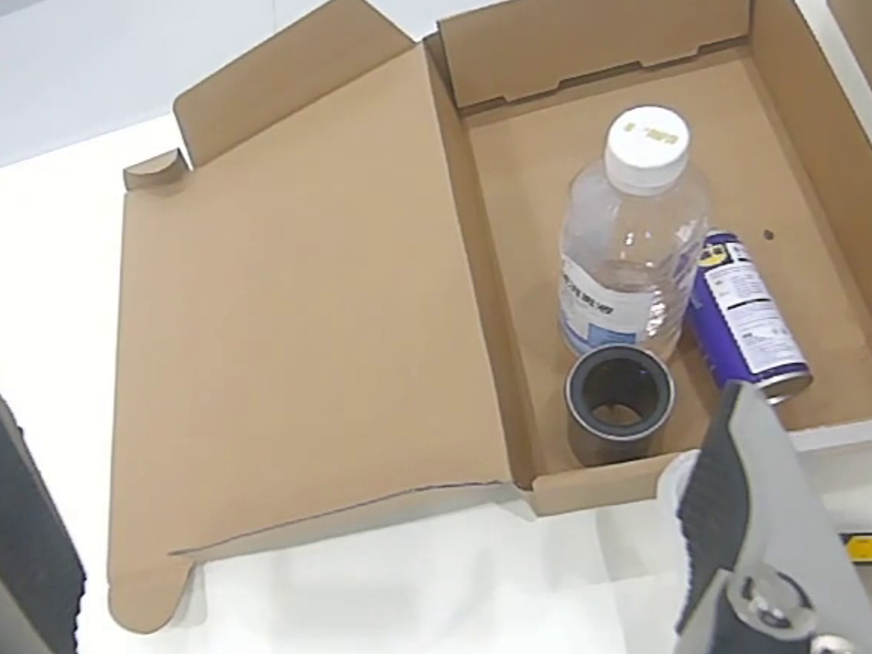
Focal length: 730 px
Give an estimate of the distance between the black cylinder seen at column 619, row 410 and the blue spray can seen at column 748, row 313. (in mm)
85
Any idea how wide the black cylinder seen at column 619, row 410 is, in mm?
52
